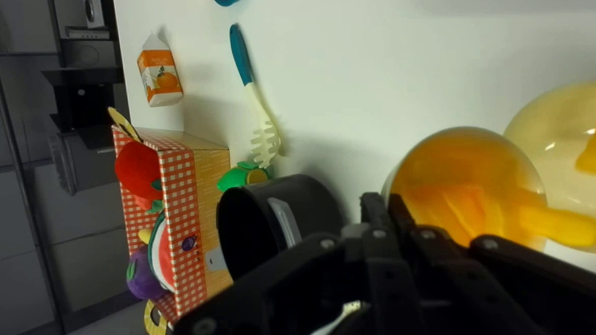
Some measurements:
### I need to know which of the point at (243, 40) and the point at (416, 215) is farther from the camera.
The point at (243, 40).

### How far away does the tilted bowl located at (452, 154) sit from the point where this was shot?
172 mm.

### Let me check the distance from the tilted bowl located at (452, 154) to the point at (63, 329).
3138 mm.

### What is the distance between the camera and the point at (63, 329)?
2594 mm.

### distance the point at (416, 215) and the point at (446, 45)
131 mm.

### The point at (446, 45): more than 300 mm from the lens or not? Yes or no?
No.

